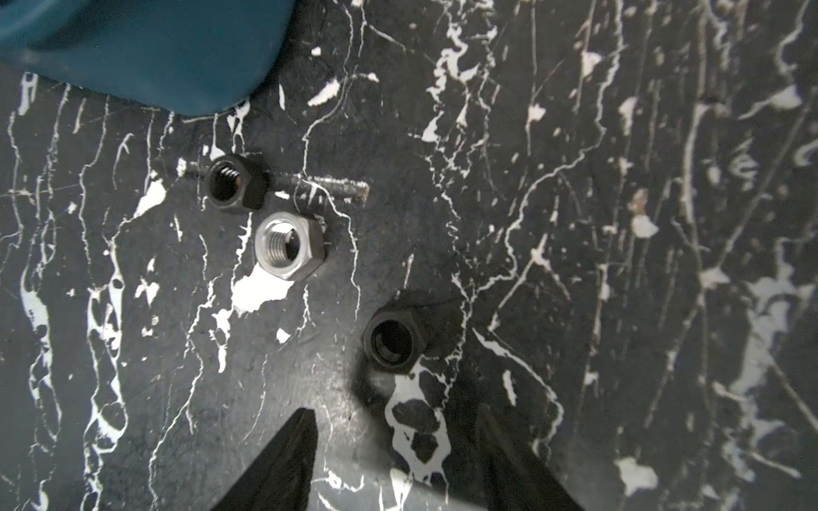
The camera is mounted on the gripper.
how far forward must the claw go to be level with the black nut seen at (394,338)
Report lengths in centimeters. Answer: 2.2 centimeters along the approach axis.
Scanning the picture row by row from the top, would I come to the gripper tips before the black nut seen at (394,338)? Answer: No.
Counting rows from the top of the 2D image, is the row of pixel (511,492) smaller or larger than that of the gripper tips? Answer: The row number is larger for pixel (511,492).
